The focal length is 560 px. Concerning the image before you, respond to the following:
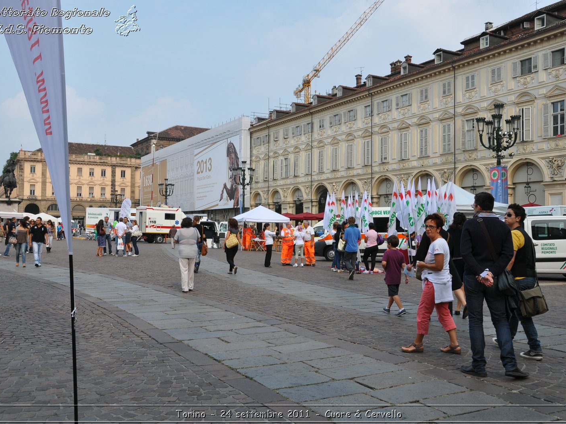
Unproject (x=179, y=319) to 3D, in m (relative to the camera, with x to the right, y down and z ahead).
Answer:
(-1.59, 1.66, 8.63)

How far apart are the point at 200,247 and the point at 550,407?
42.6 ft

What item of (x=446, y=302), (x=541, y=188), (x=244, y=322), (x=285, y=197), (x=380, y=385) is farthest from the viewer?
(x=285, y=197)

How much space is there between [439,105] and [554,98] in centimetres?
860

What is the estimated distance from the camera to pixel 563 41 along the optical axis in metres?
30.2

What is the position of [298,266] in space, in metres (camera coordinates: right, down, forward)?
(0.58, 2.09, 21.39)

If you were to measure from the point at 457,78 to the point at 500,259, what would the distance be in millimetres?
34015

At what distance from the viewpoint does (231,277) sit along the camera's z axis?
52.3 ft

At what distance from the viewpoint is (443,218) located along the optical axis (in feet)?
22.9

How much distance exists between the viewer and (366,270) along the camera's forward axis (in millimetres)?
19282

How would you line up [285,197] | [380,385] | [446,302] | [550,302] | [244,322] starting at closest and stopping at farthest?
[380,385], [446,302], [244,322], [550,302], [285,197]

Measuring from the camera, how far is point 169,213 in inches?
1903

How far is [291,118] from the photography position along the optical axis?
53900 millimetres

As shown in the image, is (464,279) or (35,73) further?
(464,279)

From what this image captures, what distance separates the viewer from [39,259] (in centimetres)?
1857

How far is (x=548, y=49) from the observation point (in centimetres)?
3107

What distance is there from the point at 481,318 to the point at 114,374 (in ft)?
12.1

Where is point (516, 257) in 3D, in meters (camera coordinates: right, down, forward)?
(2.68, 0.52, 6.37)

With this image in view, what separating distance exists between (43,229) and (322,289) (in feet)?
38.1

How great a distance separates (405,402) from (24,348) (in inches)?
175

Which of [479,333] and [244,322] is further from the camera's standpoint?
[244,322]

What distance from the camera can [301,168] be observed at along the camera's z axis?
2043 inches

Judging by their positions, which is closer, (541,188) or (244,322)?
(244,322)
